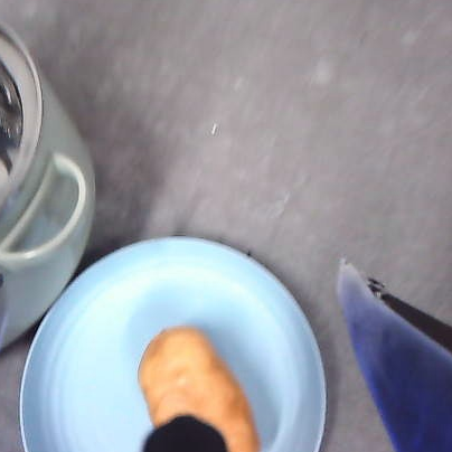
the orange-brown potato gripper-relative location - 0.00 m to the right, 0.14 m down and 0.12 m forward
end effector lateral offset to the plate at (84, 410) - 0.01 m to the left
